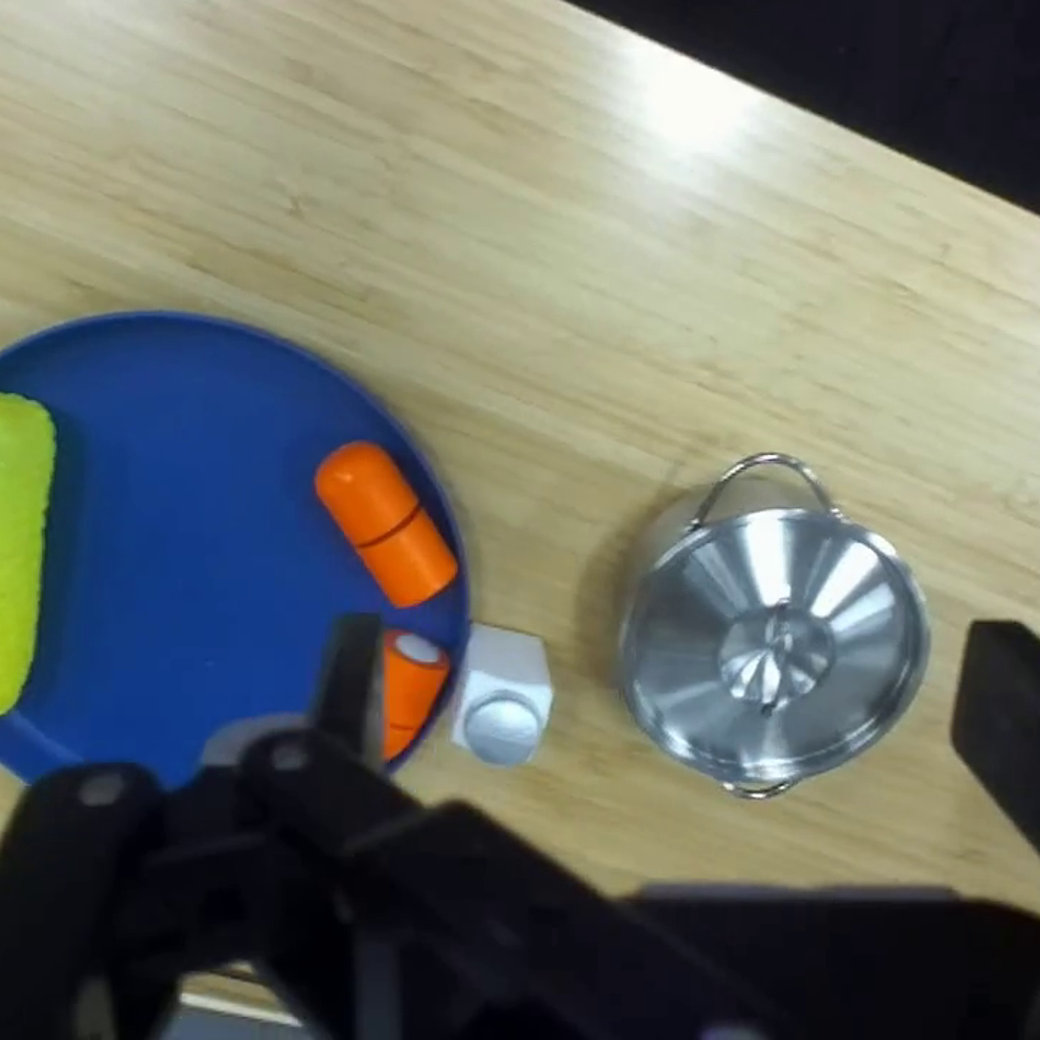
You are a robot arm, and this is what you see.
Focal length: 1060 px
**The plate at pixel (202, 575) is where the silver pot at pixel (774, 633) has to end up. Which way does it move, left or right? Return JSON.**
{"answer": "left"}

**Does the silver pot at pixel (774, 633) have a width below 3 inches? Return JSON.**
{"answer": false}

